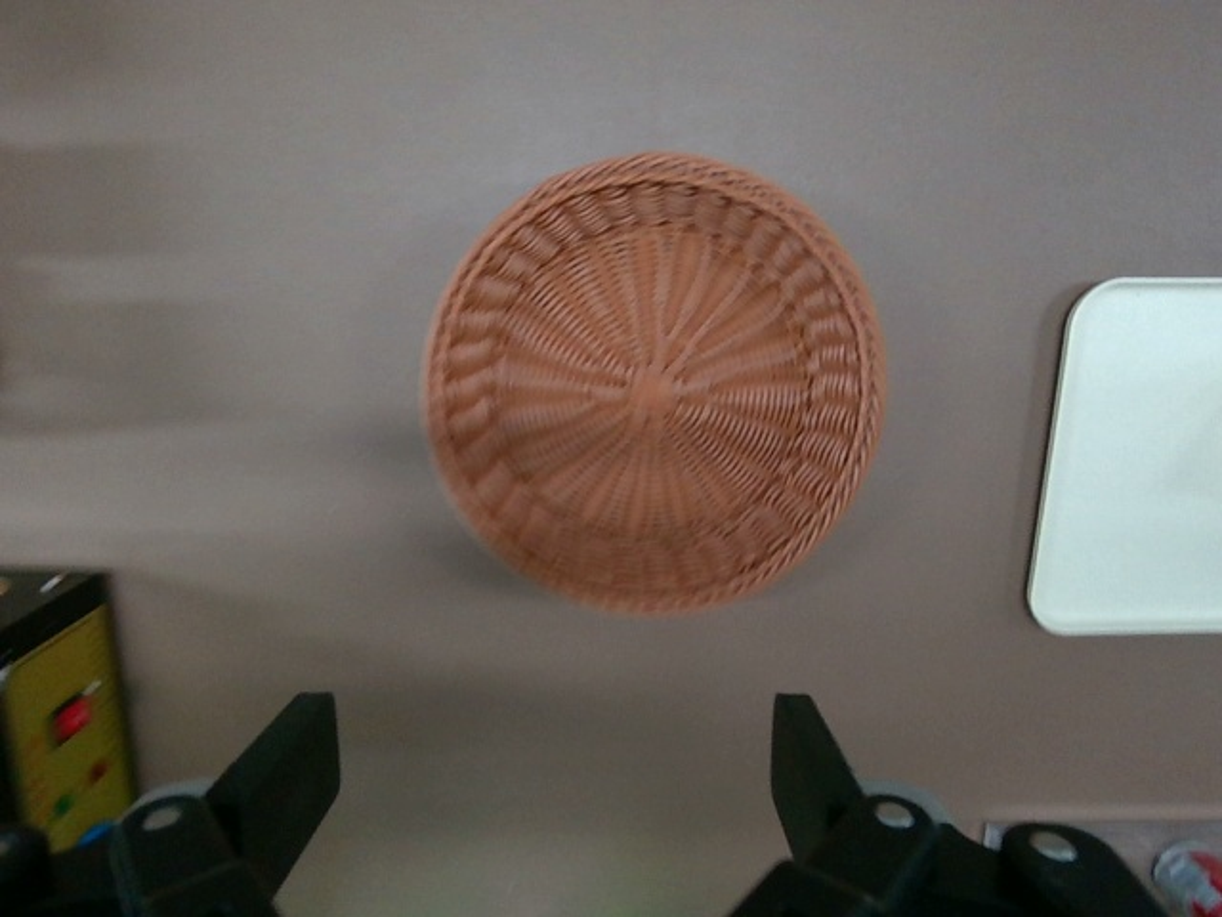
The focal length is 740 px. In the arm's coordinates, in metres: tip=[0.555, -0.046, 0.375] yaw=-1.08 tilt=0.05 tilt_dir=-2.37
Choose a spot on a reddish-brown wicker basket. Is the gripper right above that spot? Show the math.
Reddish-brown wicker basket: at (655, 379)
Where the gripper would land: (588, 434)
Offset right in the picture ≈ 0.047 m
Offset up in the picture ≈ 0.039 m
Picture right, in the arm's axes = (cos(yaw), sin(yaw)) = (cos(-1.08), sin(-1.08)) = (0.471, -0.882)
Picture up, in the arm's axes = (-sin(yaw), cos(yaw)) = (0.882, 0.471)
Move = offset right × picture right + offset up × picture up = 0.047 × (0.471, -0.882) + 0.039 × (0.882, 0.471) = (0.057, -0.023) m
Goal = tip + move = (0.555, -0.046) + (0.057, -0.023) = (0.612, -0.069) m
Distance to move = √(0.057² + (-0.023)²) = 0.061 m
Lined up (within 0.02 m)? 0.061 ≥ 0.02, so no
